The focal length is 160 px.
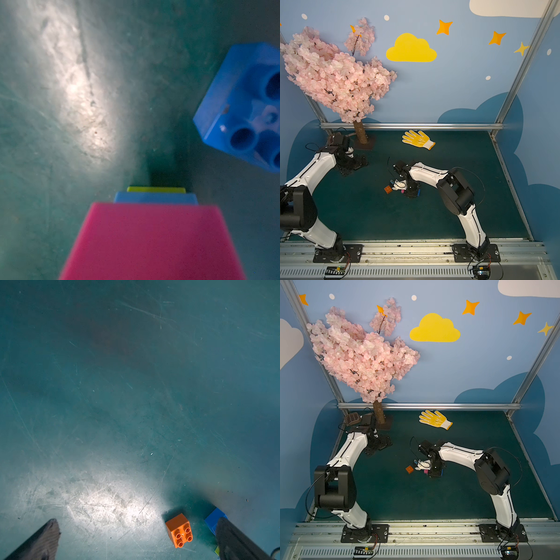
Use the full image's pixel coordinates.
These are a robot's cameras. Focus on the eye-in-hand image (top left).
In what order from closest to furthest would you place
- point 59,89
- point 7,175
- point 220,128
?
point 220,128, point 59,89, point 7,175

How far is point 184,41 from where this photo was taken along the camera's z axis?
2.24 inches

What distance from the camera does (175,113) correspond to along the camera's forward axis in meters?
0.069

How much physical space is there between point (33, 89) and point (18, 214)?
8.0 cm

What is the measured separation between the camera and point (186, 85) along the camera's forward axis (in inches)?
2.49

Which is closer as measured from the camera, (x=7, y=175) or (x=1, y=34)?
(x=1, y=34)

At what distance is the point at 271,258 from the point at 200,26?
0.144 m

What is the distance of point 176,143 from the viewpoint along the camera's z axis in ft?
0.246

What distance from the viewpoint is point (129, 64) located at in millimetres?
63

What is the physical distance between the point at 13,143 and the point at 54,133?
0.023 meters

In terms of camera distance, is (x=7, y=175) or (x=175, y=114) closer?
(x=175, y=114)

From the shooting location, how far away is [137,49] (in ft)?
0.197

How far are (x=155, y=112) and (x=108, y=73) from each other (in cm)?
2.5

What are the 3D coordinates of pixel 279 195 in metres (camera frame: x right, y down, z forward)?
(0.077, 0.028, 0.082)

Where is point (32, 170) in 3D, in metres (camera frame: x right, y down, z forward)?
(-0.058, 0.016, 0.091)

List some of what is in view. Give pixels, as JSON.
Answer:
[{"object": "pink brick", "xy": [152, 239]}]

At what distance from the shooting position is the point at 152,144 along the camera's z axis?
0.251 feet

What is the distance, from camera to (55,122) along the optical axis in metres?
0.077
